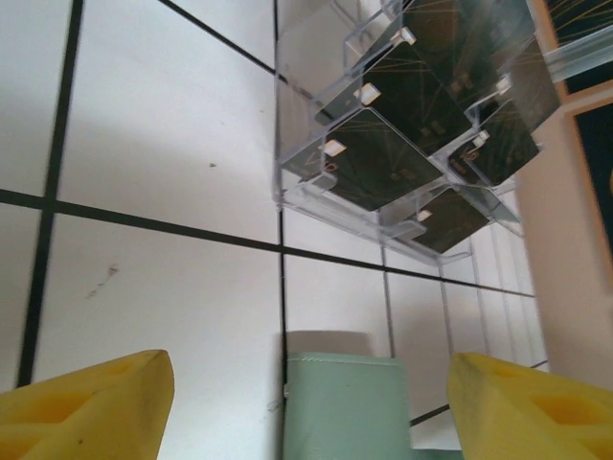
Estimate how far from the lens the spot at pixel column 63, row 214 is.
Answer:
0.115 meters
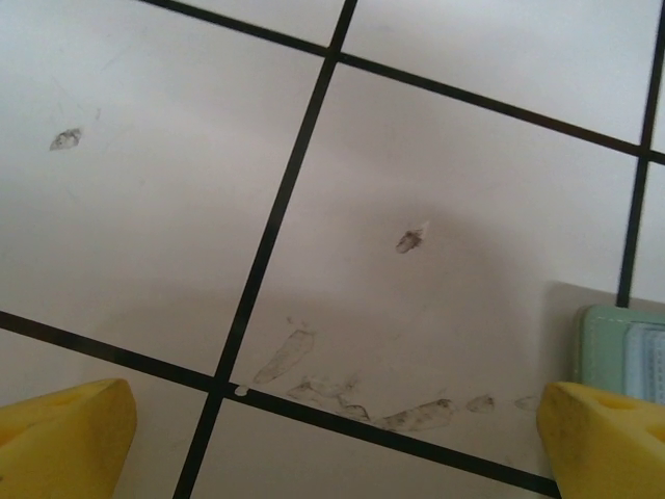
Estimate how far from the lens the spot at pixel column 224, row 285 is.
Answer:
0.109 meters
